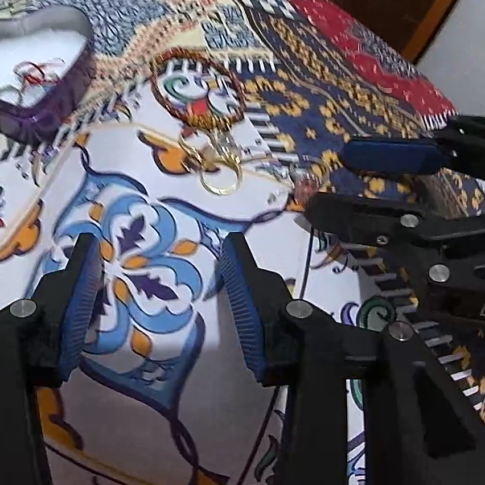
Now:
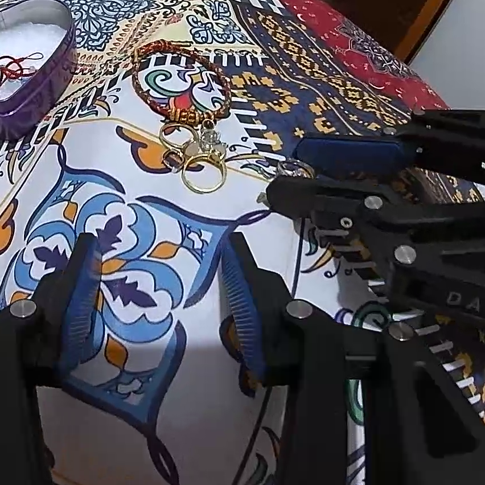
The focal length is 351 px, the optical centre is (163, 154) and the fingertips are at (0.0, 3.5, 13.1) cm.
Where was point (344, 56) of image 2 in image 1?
[354, 59]
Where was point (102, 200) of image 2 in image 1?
[126, 201]
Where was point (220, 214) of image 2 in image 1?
[235, 214]
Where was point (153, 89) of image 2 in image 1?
[171, 95]
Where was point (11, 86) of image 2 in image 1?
[34, 92]
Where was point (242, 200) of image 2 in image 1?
[257, 201]
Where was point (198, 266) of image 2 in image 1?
[216, 262]
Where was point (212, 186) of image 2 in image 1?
[229, 187]
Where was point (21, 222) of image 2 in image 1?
[48, 222]
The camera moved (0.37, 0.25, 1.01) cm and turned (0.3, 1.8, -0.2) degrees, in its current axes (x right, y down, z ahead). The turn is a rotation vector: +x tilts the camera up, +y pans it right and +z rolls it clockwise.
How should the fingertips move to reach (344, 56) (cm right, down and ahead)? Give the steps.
Same point in image 1: (354, 59)
Lens distortion: too large to triangulate
Depth ≈ 28.5 cm
Right of the camera ≈ 16.8 cm
Down from the camera ≈ -9.1 cm
From the fingertips = (right, down, depth) - fingertips = (16.8, -9.1, 28.5) - (0.0, 3.5, 13.1) = (16.8, -12.6, 15.4) cm
Between the fingers? no
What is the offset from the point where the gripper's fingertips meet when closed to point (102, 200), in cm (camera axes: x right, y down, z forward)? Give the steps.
Same point in image 1: (126, 201)
Lens distortion: small
Corrected for the turn = (126, 201) rotated by (-0.3, -1.8, 0.2) degrees = (115, 203)
Shift in x = 115 - 102 = 13 px
Pixels from centre = 115 - 163 = -48 px
Depth = (focal length * move right - pixels from centre * move ahead) / shift = (351 * 0.37 - (-48) * 1.01) / 13 = (129.87 - (-48.48)) / 13 = 178.35 / 13 = 13.7 cm
Right of the camera = (x - centre x) * depth / focal length = (102 - 163) * 13.7 / 351 = -2.4 cm
Down from the camera = (y - centre y) * depth / focal length = (200 - 154) * 13.7 / 351 = 1.8 cm
From the fingertips = (right, down, depth) - fingertips = (-2.4, 1.8, 13.7) - (0.0, 3.5, 13.1) = (-2.4, -1.7, 0.6) cm
Between the fingers? maybe
